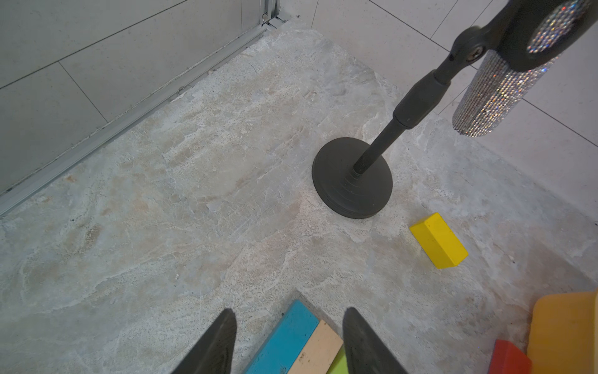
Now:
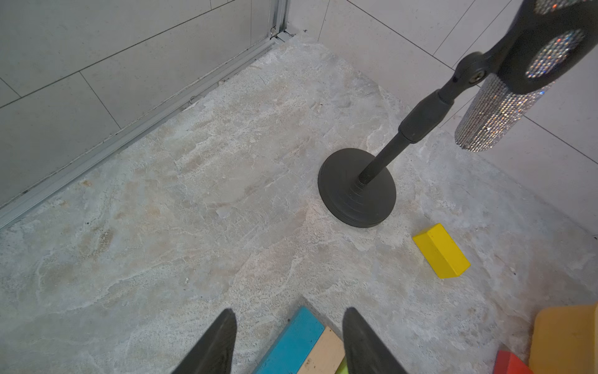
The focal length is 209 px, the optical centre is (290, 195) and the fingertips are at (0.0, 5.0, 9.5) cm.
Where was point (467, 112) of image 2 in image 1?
[465, 95]
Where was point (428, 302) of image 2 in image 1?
[425, 293]
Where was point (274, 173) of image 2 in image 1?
[267, 164]
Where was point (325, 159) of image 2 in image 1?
[320, 149]
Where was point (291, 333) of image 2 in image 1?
[285, 327]
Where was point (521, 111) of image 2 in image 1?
[521, 91]
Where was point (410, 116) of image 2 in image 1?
[405, 99]
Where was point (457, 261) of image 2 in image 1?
[454, 250]
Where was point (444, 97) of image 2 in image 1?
[441, 78]
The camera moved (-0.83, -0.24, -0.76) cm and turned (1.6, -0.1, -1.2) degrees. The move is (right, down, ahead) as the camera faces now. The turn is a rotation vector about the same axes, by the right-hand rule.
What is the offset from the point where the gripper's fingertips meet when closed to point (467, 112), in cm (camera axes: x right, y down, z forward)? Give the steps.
In image 1: (465, 95)
Lens distortion: small
With the camera's turn undone = (465, 95) rotated by (-1.6, 0.1, 1.2) degrees = (465, 106)
Shift in y = 106 - 112 = -6 px, too small to triangulate
Depth: about 19.9 cm
Right of the camera: about 16.8 cm
Down from the camera: about -7.4 cm
From the fingertips = (right, down, depth) - fingertips = (16.8, -7.4, 19.9) - (0.0, 5.0, 9.5) = (16.8, -12.4, 10.4) cm
Would closing now pinch that exact spot? no
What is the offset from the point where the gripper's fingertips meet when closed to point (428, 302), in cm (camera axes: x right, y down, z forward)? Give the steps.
In image 1: (425, 293)
Lens distortion: small
With the camera's turn undone = (425, 293) rotated by (-1.6, 0.1, 1.2) degrees = (425, 303)
Shift in x = 425 - 428 = -3 px, too small to triangulate
Depth: about 25.2 cm
Right of the camera: about 16.7 cm
Down from the camera: about 12.0 cm
From the fingertips = (right, down, depth) - fingertips = (16.7, 12.0, 25.2) - (0.0, 5.0, 9.5) = (16.7, 7.0, 15.7) cm
Would closing now pinch that exact spot? no
